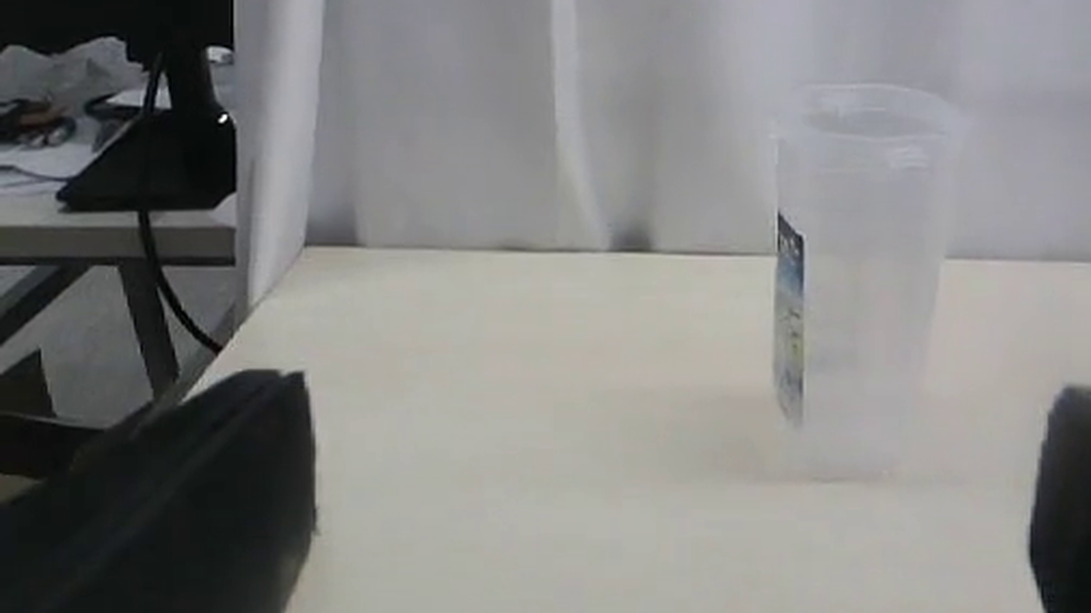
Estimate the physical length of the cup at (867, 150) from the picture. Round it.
I'd put the cup at (867, 150) at 18 centimetres.
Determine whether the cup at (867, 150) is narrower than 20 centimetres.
yes
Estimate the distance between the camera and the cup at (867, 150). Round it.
It's 42 centimetres away.
